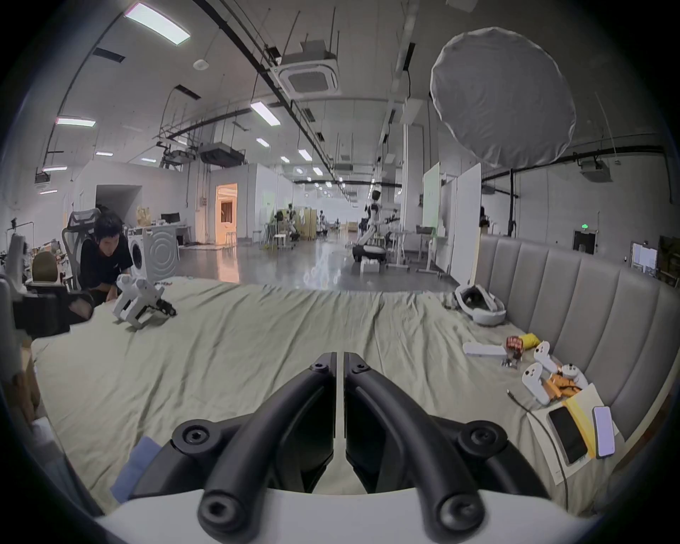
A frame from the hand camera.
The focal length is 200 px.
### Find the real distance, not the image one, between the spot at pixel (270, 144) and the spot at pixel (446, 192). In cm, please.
631.7 cm

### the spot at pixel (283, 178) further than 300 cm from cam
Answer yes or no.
yes

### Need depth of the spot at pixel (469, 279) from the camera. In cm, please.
237.4 cm

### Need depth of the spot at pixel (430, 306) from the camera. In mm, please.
840 mm

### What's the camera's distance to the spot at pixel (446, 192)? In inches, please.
133.3 in

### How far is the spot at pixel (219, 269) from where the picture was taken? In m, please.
3.457 m

